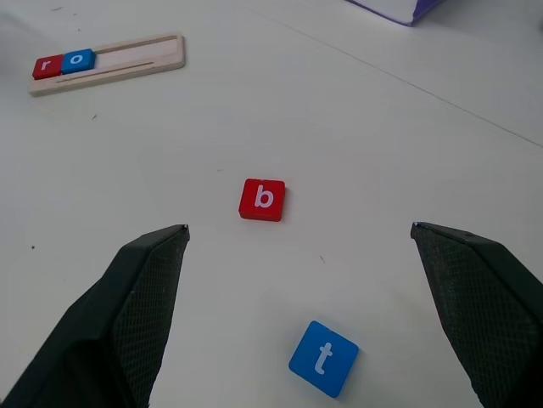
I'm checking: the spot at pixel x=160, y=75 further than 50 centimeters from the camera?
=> No
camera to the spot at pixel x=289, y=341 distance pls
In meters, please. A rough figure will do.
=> Approx. 0.20 meters
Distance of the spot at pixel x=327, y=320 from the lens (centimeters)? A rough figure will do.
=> Approx. 21 centimeters
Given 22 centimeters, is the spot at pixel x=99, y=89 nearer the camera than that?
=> No
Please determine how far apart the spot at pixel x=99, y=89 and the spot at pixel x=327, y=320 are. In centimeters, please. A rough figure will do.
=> Approx. 32 centimeters
